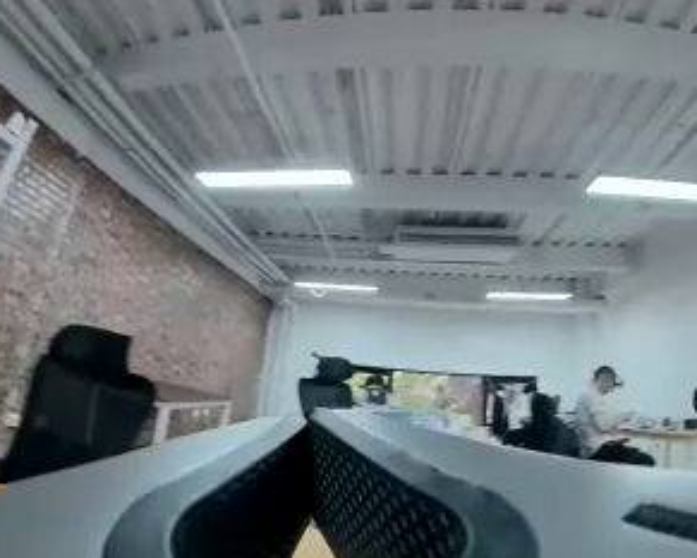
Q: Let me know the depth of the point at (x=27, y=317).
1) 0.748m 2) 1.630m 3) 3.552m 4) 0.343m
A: 2)
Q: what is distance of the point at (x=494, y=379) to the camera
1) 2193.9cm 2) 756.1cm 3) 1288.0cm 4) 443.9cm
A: 4)
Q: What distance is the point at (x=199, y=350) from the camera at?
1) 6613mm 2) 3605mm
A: 2)
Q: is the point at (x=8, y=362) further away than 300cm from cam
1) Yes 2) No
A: 2)
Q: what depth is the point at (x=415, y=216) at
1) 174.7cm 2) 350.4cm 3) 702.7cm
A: 2)
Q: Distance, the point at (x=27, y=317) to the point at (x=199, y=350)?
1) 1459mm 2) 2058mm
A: 2)
